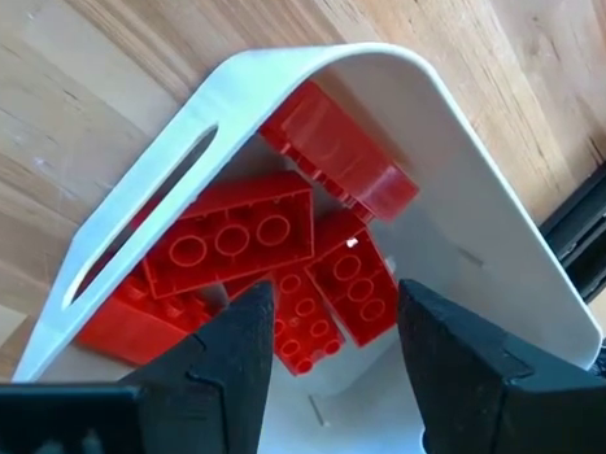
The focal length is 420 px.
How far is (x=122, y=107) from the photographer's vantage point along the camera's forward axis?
147mm

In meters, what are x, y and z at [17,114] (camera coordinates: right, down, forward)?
(-0.094, -0.037, 0.136)

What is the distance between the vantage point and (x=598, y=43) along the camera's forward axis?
214mm

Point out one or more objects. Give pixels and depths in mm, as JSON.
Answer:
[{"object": "white tray", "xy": [467, 265], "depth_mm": 237}]

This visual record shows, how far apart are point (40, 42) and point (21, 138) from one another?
3.2 cm

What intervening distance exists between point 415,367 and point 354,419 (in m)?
0.182

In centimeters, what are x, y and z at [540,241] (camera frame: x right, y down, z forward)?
(7.4, 0.5, 13.0)

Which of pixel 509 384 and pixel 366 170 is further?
pixel 366 170

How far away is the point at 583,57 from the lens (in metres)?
0.213

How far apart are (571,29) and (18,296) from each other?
275mm

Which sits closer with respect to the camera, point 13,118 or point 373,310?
point 13,118

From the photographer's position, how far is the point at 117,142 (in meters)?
0.152

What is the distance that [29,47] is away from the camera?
0.129 meters

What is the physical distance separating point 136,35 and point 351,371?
0.209m

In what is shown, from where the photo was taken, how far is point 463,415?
0.236ft

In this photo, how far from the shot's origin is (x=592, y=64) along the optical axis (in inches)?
8.56

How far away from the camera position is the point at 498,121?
0.211 meters

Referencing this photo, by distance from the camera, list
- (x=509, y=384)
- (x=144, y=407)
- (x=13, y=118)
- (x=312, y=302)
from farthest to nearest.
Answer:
(x=312, y=302) > (x=13, y=118) > (x=509, y=384) > (x=144, y=407)
